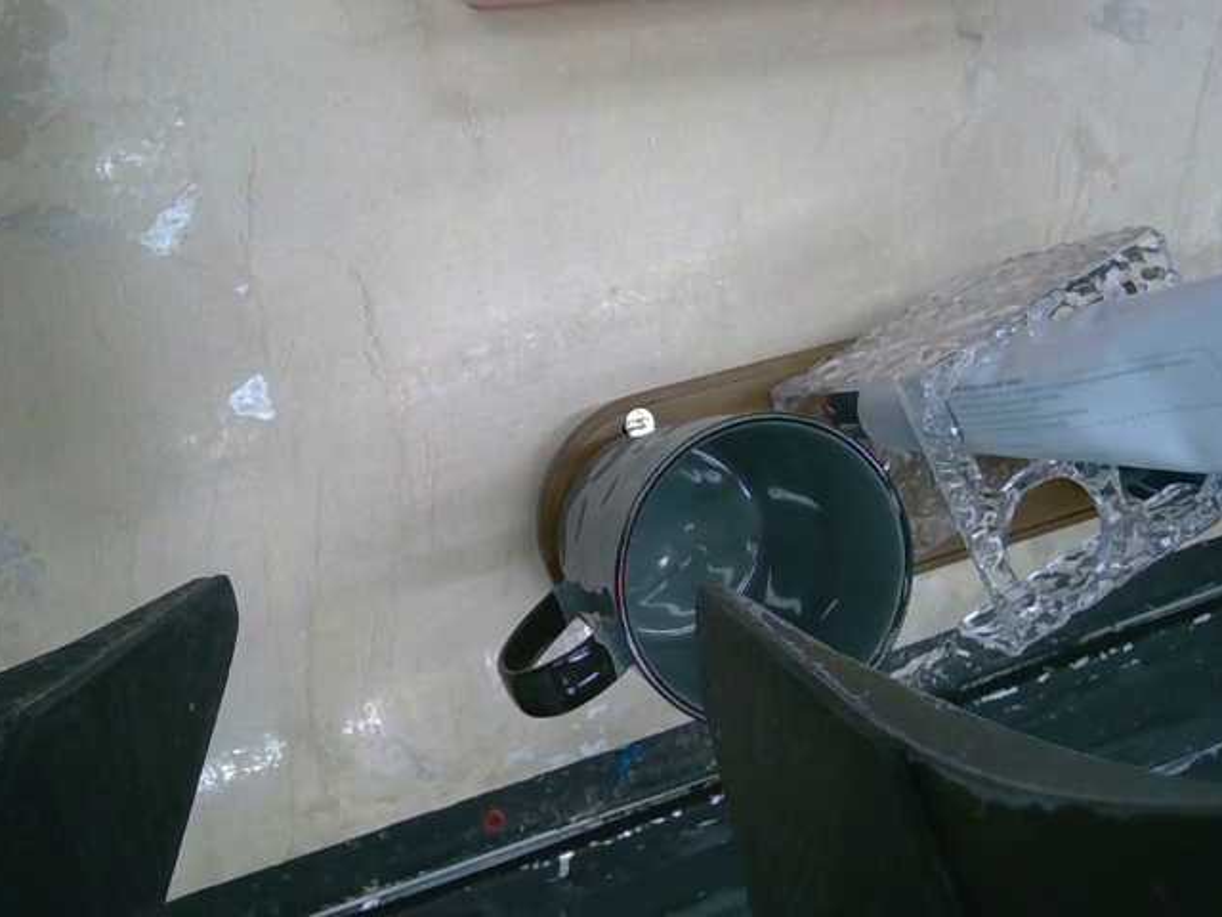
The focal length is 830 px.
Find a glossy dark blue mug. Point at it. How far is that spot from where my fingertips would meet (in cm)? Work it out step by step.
Where the fingertips would meet: at (462, 599), depth ≈ 14.8 cm
Glossy dark blue mug: at (743, 501), depth ≈ 30.8 cm
Ahead = object depth - fingertip depth = 30.8 - 14.8 = 16.0 cm
Right of the fingertips ≈ 9.7 cm
Down from the fingertips ≈ -1.0 cm
Distance = √(ahead² + right² + down²) = √(16.0² + 9.7² + (-1.0)²) = 18.7 cm
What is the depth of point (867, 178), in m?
0.353
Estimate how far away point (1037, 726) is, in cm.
37.8
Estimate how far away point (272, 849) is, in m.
0.325
